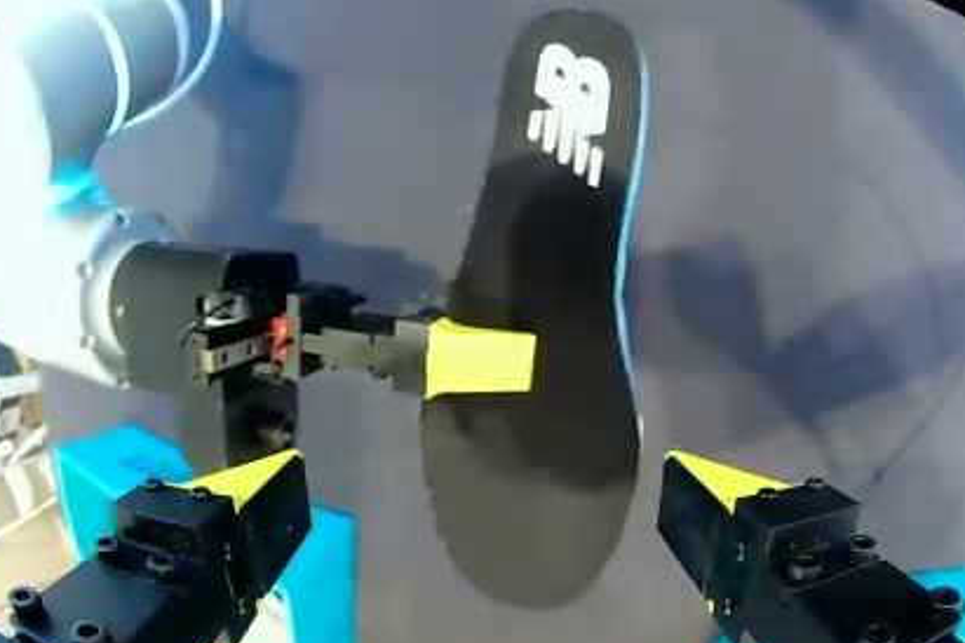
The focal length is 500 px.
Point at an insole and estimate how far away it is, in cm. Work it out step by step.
Location: (531, 472)
Endpoints: (447, 308), (619, 310)
Apparent size = √((619 − 447)² + (310 − 308)²) = 172 px
Actual size ≈ 6.5 cm
Distance = focal length × actual size / apparent size = 500 × 6.5 / 172 = 18.9 cm
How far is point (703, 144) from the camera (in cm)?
38.8
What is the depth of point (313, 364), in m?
0.180
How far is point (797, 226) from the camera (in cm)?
37.2
